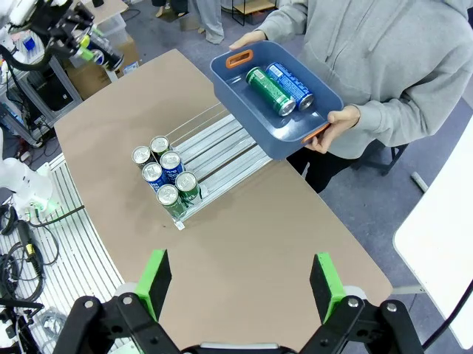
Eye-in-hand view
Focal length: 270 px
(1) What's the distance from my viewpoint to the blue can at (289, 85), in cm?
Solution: Looks like 59.1 cm.
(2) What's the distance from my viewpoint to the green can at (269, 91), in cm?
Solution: Looks like 59.5 cm.
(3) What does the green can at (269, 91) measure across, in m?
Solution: The green can at (269, 91): about 0.045 m.
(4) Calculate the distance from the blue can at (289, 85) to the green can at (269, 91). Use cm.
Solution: They're about 5.1 cm apart.
